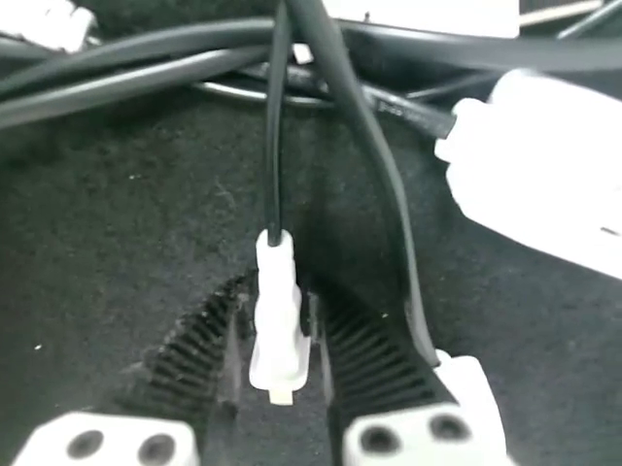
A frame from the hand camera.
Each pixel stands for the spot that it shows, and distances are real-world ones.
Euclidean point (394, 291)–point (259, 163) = 51 mm
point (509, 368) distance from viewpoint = 133 mm
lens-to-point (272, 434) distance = 154 mm
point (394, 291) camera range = 121 mm
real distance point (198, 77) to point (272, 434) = 122 mm
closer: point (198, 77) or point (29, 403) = Point (198, 77)
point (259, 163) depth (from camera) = 104 mm
